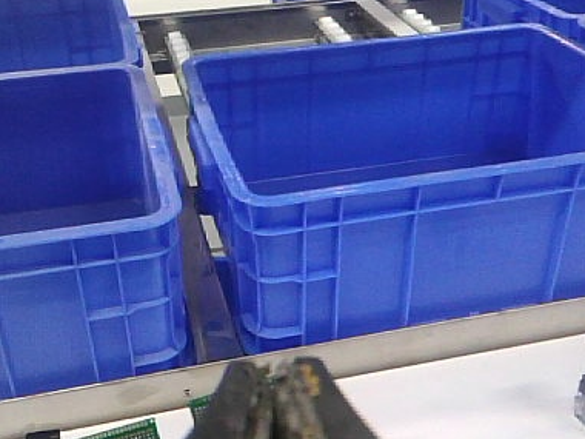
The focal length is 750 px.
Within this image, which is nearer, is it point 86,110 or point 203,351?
point 203,351

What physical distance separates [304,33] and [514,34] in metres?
0.640

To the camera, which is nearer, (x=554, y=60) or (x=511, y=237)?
(x=511, y=237)

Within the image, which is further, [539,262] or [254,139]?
[254,139]

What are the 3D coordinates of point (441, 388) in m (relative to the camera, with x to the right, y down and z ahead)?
(0.124, 0.141, 0.632)

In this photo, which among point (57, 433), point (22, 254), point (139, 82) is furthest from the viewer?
point (139, 82)

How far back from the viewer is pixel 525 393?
2.036 feet

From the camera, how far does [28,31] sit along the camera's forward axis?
103.2 cm

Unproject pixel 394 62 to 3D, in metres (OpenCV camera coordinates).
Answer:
(0.115, -0.177, 0.860)

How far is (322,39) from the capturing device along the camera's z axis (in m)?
1.444

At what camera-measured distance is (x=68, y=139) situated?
31.64 inches

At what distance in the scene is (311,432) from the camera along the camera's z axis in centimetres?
9.5

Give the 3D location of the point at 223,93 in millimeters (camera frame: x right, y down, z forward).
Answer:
(-75, -137, 824)

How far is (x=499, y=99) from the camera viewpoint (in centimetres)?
92.1

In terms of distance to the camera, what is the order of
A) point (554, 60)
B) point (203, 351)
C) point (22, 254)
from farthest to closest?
point (554, 60), point (203, 351), point (22, 254)

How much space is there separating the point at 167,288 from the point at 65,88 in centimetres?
30.5

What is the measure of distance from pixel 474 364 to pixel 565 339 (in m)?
0.094

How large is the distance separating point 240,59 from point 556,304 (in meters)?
0.402

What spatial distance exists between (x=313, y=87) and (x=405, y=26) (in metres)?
0.550

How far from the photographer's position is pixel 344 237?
0.594 meters

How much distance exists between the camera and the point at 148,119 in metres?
0.681

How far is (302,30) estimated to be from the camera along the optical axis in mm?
1466

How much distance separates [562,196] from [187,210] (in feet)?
1.269
